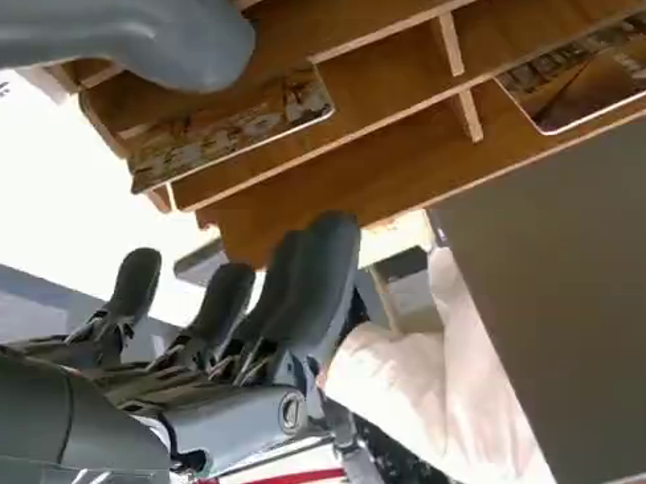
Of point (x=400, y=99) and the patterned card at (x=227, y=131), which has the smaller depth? The patterned card at (x=227, y=131)
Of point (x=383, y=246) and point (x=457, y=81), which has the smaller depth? Point (x=457, y=81)
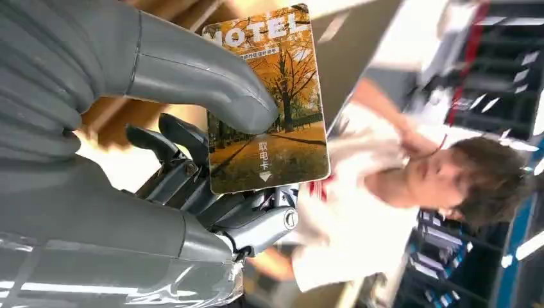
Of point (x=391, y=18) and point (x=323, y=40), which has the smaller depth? Point (x=391, y=18)
